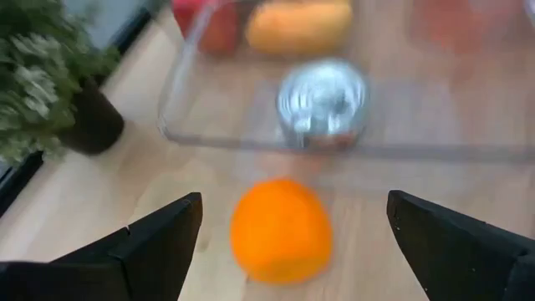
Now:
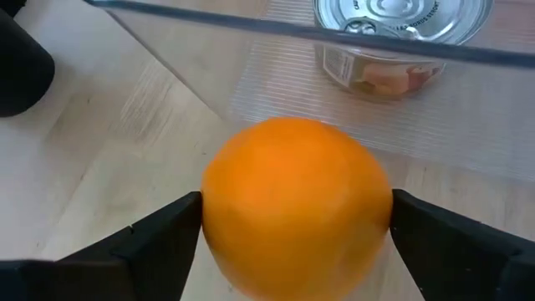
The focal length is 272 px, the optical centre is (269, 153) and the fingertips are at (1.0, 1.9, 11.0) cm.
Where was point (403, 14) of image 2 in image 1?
[326, 104]
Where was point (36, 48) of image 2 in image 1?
[113, 112]
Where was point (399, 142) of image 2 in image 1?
[334, 181]
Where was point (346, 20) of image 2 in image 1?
[294, 115]
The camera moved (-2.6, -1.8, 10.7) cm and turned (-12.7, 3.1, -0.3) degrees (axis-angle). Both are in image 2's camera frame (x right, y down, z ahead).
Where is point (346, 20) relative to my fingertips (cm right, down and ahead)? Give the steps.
Match in image 1: (294, 115)
Lens distortion: small
Without the rotation = (294, 115) rotated by (12.7, -3.1, 0.3) degrees = (281, 51)
Shift in x = 281 - 346 = -65 px
Pixels from centre = 281 - 269 = 12 px
Depth = (focal length × move right - pixels from centre × move ahead) / shift = (272 × (-2.6) - 12 × 10.7) / (-65) = (-707.2 - 128.4) / (-65) = -835.6 / (-65) = 12.9 cm
Right of the camera = (x - centre x) × depth / focal length = (346 - 269) × 12.9 / 272 = 3.7 cm
Down from the camera = (y - centre y) × depth / focal length = (20 - 153) × 12.9 / 272 = -6.3 cm
Offset = (right, down, depth) - fingertips = (3.7, -6.3, 12.9) - (1.0, 1.9, 11.0) = (2.7, -8.2, 1.9) cm
Between the fingers? no
